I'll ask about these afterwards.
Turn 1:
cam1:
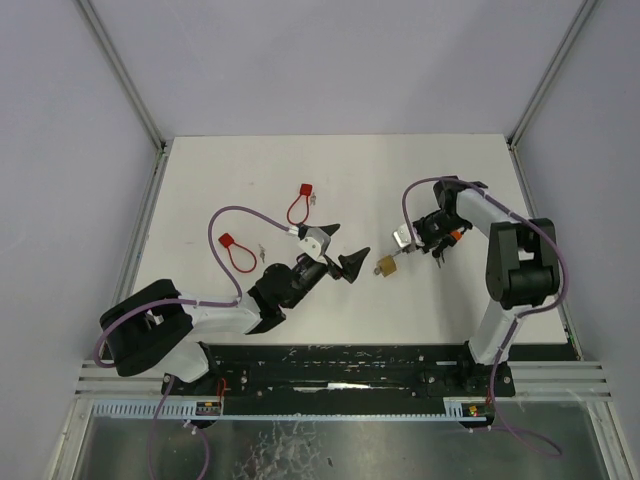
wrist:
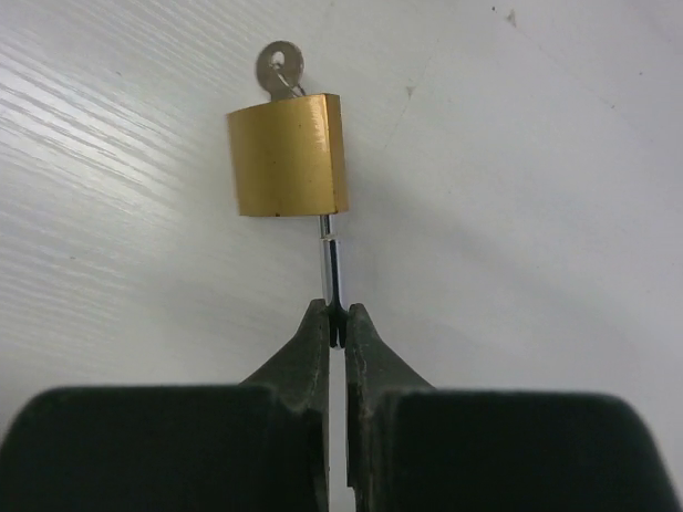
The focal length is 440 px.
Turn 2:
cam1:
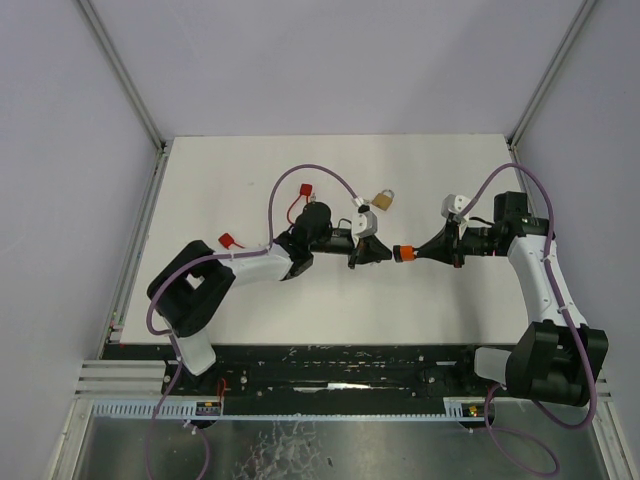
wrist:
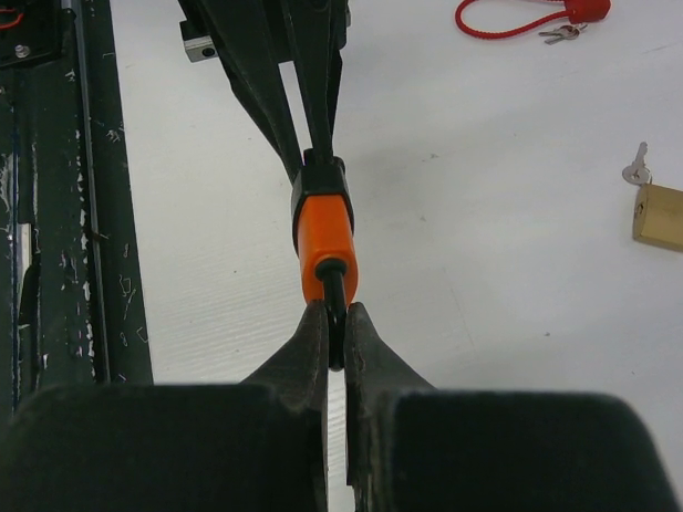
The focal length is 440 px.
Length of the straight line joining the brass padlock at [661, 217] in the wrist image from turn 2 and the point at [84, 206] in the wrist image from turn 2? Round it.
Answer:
~19 inches
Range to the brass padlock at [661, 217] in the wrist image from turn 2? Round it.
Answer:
~13 inches
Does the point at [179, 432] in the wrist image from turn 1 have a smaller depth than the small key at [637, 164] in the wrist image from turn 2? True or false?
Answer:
True
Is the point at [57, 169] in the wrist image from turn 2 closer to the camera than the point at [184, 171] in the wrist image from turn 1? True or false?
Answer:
False
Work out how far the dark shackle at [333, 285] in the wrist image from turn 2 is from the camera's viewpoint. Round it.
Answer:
~6 inches
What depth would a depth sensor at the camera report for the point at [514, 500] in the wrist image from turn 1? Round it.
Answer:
~1 inch
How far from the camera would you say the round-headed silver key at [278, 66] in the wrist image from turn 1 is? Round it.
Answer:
~7 inches
